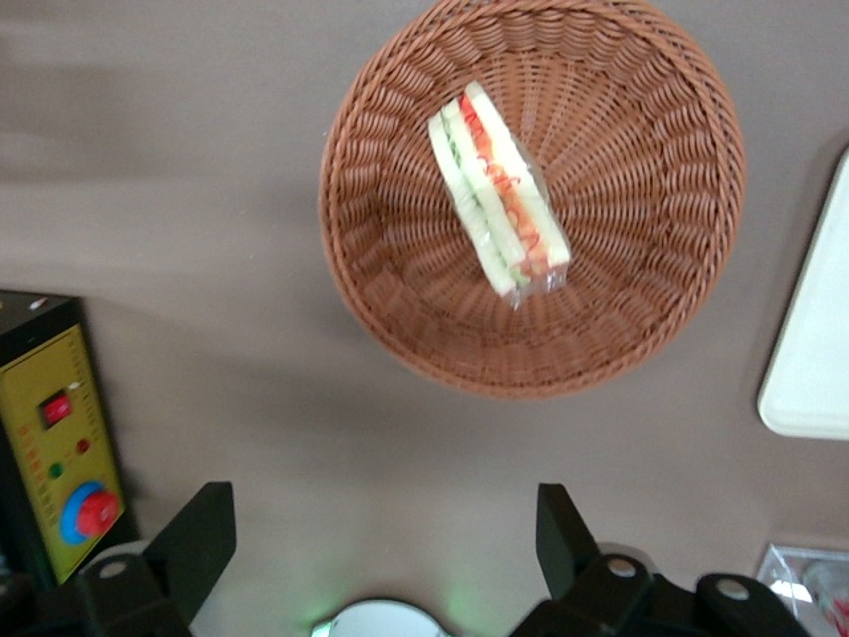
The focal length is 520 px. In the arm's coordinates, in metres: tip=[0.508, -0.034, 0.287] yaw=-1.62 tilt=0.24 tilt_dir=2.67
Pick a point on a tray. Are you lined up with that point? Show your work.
Tray: pixel (812, 345)
Where the gripper would land: (445, 261)
Offset right in the picture ≈ 0.313 m
Offset up in the picture ≈ -0.073 m
Picture right, in the arm's axes = (cos(yaw), sin(yaw)) = (cos(-1.62), sin(-1.62)) = (-0.049, -0.999)
Picture up, in the arm's axes = (-sin(yaw), cos(yaw)) = (0.999, -0.049)
Move = offset right × picture right + offset up × picture up = 0.313 × (-0.049, -0.999) + (-0.073) × (0.999, -0.049) = (-0.088, -0.309) m
New position = tip + move = (0.508, -0.034) + (-0.088, -0.309) = (0.420, -0.343) m
Length of the move = √((-0.088)² + (-0.309)²) = 0.321 m
Lined up (within 0.02 m)? 0.321 ≥ 0.02, so no
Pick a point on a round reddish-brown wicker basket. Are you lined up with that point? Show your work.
Round reddish-brown wicker basket: pixel (385, 305)
Where the gripper would land: (445, 261)
Offset right in the picture ≈ -0.047 m
Offset up in the picture ≈ -0.032 m
Picture right, in the arm's axes = (cos(yaw), sin(yaw)) = (cos(-1.62), sin(-1.62)) = (-0.049, -0.999)
Picture up, in the arm's axes = (-sin(yaw), cos(yaw)) = (0.999, -0.049)
Move = offset right × picture right + offset up × picture up = -0.047 × (-0.049, -0.999) + (-0.032) × (0.999, -0.049) = (-0.030, 0.049) m
New position = tip + move = (0.508, -0.034) + (-0.030, 0.049) = (0.478, 0.015) m
Length of the move = √((-0.030)² + 0.049²) = 0.057 m
Lined up (within 0.02 m)? 0.057 ≥ 0.02, so no
